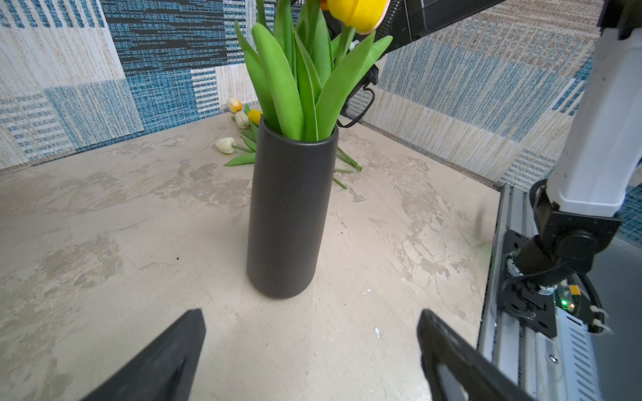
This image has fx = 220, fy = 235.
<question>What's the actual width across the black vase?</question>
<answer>~0.076 m</answer>
